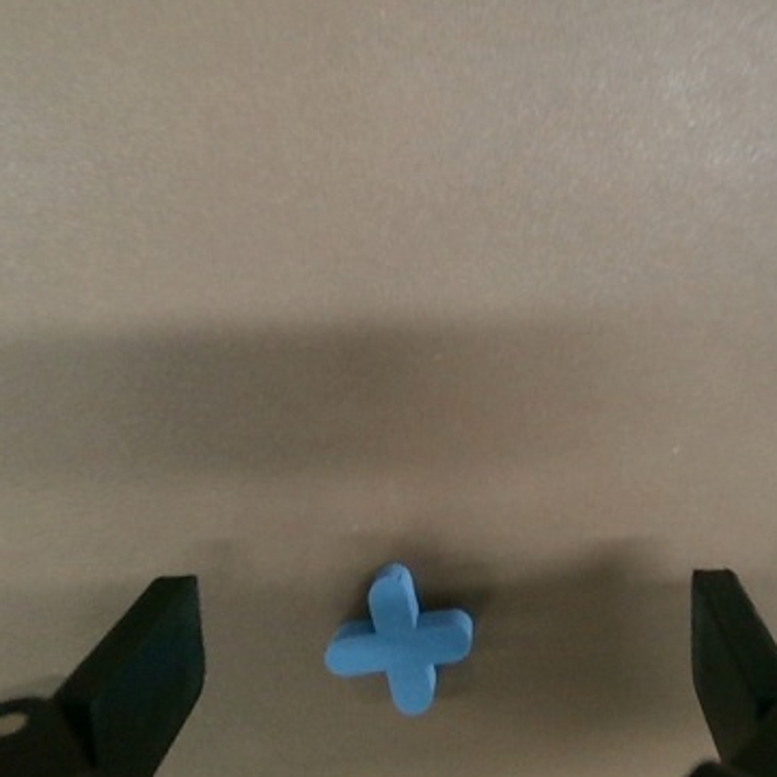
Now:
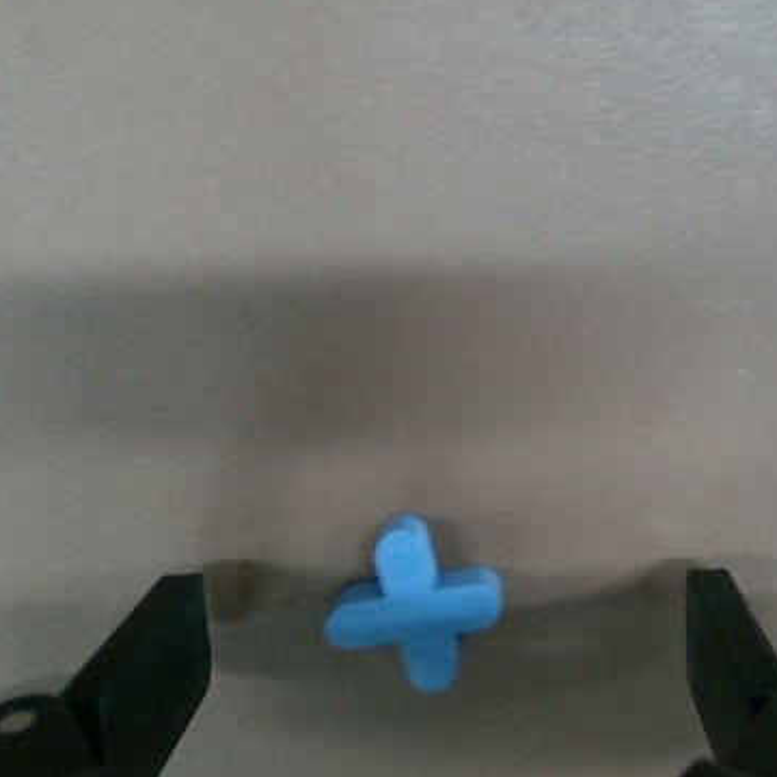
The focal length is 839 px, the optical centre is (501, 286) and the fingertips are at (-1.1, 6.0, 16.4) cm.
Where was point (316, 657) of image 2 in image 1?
[310, 659]
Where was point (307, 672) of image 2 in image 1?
[301, 669]
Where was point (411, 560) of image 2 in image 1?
[398, 602]
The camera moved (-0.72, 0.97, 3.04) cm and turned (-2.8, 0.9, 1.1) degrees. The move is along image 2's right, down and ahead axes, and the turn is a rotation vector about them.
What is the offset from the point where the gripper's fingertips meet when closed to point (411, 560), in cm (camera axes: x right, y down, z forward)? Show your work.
Match in image 1: (398, 602)
Lens distortion: small
Corrected for the turn = (398, 602) rotated by (2.8, -0.9, -1.1) degrees = (392, 559)
Shift in x = 392 − 411 = -19 px
Pixels from centre = 392 − 501 = -109 px
Depth = (focal length × move right − pixels from centre × move ahead) / shift = (839 × (-0.72) − (-109) × 3.04) / (-19) = (-604.08 − (-331.36)) / (-19) = -272.72 / (-19) = 14.4 cm
Right of the camera = (x − centre x) × depth / focal length = (411 − 501) × 14.4 / 839 = -1.5 cm
Down from the camera = (y − centre y) × depth / focal length = (560 − 286) × 14.4 / 839 = 4.7 cm
From the fingertips = (right, down, depth) − fingertips = (-1.5, 4.7, 14.4) − (-1.1, 6.0, 16.4) = (-0.4, -1.3, -2.0) cm
Between the fingers? maybe
